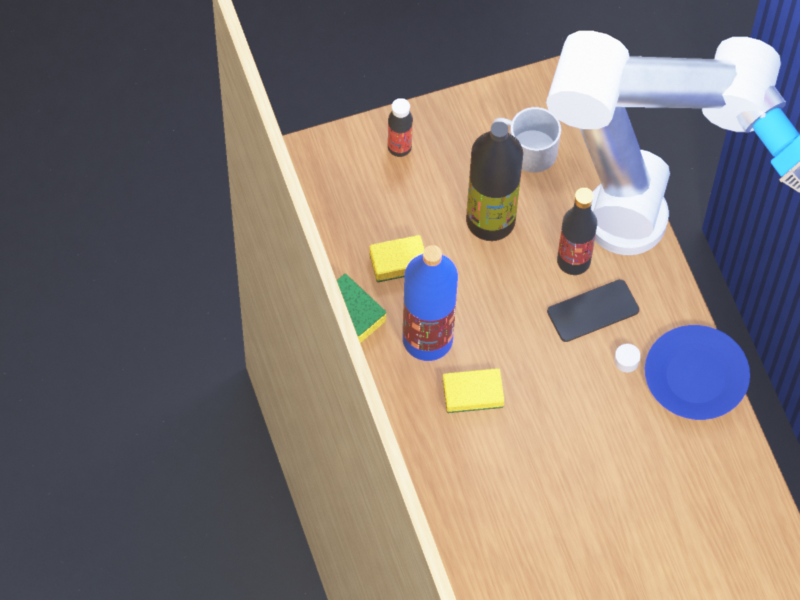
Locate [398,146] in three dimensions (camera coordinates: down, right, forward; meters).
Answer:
(-0.272, -0.003, 4.503)

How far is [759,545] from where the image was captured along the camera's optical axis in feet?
13.810

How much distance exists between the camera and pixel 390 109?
15.030ft

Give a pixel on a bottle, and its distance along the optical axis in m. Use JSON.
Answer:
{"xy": [577, 235], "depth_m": 4.307}

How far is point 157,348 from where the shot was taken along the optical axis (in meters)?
5.378

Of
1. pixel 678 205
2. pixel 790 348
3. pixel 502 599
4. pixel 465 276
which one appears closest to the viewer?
pixel 502 599

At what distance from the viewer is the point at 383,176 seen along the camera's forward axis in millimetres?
4518

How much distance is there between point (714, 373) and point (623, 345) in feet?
0.536

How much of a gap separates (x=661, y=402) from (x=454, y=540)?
430mm

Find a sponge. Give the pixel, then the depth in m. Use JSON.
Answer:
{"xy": [473, 390], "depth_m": 4.300}

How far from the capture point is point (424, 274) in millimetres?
4122

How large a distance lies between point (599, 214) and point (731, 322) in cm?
113.2

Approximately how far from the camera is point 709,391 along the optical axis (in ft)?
14.211

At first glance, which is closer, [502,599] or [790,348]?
[502,599]

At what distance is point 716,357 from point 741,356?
0.143ft

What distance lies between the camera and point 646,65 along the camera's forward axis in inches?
163.02

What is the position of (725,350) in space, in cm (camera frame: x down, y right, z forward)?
(8.7, 55.9, 435.8)

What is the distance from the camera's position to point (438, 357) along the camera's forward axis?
435.0cm

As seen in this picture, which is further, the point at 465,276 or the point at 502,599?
the point at 465,276
